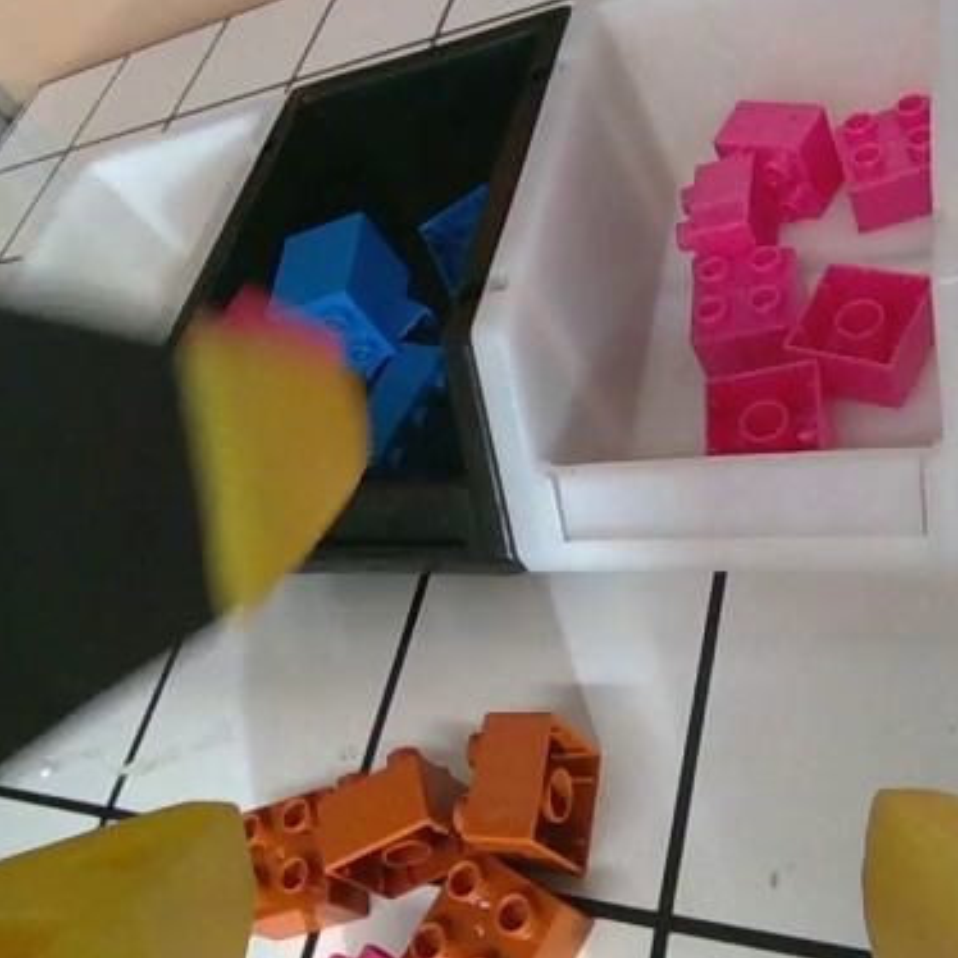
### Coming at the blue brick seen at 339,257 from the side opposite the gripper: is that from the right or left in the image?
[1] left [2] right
1

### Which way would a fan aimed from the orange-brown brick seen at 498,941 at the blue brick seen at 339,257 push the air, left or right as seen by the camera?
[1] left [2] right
1

